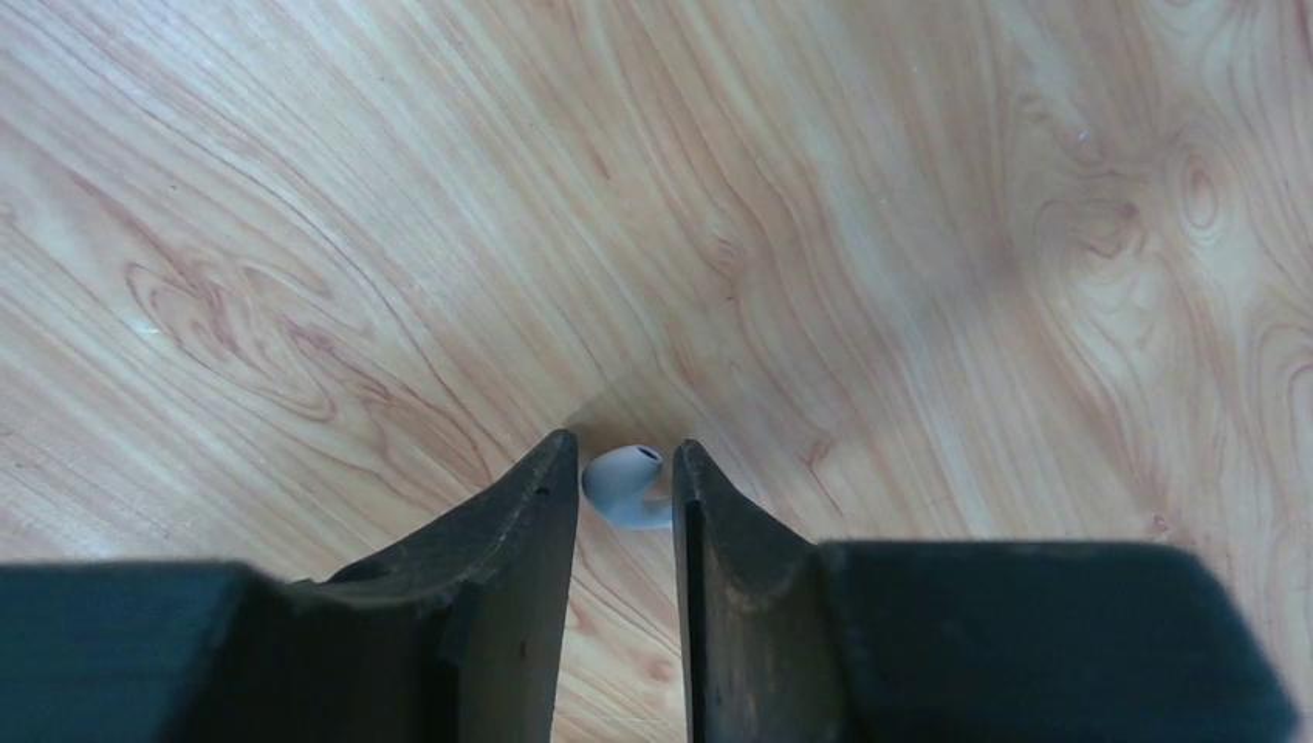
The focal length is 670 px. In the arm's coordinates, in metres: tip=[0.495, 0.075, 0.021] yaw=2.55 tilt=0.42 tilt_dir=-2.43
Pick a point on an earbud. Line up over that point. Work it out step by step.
Earbud: pixel (621, 472)
Where the gripper would land: (623, 447)
Gap right in the image ≈ -0.001 m
Gap up in the image ≈ -0.004 m
Image right, in the arm's axes = (cos(yaw), sin(yaw)) = (cos(2.55), sin(2.55)) = (-0.830, 0.558)
Image up, in the arm's axes = (-sin(yaw), cos(yaw)) = (-0.558, -0.830)
Move = gap right × image right + gap up × image up = -0.001 × (-0.830, 0.558) + (-0.004) × (-0.558, -0.830) = (0.003, 0.003) m
Goal = tip + move = (0.495, 0.075) + (0.003, 0.003) = (0.498, 0.078) m
Length of the move = √(0.003² + 0.003²) = 0.004 m
Lined up already (within 0.02 m)? 0.004 < 0.02, so yes
